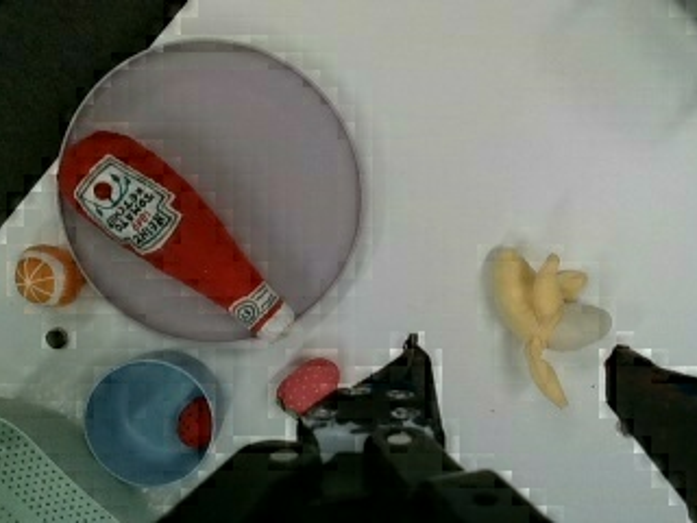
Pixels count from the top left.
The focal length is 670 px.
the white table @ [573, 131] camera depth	56.6 cm.
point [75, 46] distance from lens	123.5 cm.
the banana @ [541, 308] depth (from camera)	54.1 cm.
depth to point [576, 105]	56.6 cm.
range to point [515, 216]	56.7 cm.
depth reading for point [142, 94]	57.8 cm.
